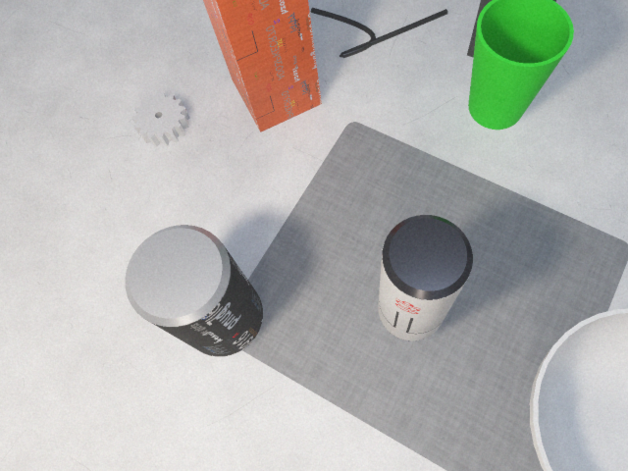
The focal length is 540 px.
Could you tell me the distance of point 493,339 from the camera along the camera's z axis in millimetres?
421

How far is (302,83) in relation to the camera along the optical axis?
1.565 ft

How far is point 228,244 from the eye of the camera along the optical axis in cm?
47.2

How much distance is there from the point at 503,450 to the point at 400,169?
24.4 centimetres

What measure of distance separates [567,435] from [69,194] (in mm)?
463

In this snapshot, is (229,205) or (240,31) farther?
(229,205)

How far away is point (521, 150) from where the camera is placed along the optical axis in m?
0.48

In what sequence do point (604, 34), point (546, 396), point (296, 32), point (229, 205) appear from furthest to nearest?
point (604, 34)
point (229, 205)
point (296, 32)
point (546, 396)

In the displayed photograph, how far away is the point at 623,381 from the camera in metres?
0.40

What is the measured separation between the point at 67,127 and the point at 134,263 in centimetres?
26.3

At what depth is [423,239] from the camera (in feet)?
1.03

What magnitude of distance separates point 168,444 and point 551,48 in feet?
1.42

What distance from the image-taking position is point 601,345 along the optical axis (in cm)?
38.9

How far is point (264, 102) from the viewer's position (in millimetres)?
475

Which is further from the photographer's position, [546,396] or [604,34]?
[604,34]

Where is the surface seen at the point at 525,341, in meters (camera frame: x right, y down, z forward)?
(0.166, 0.083, 0.417)

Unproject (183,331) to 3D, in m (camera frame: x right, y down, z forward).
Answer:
(-0.081, 0.059, 0.339)
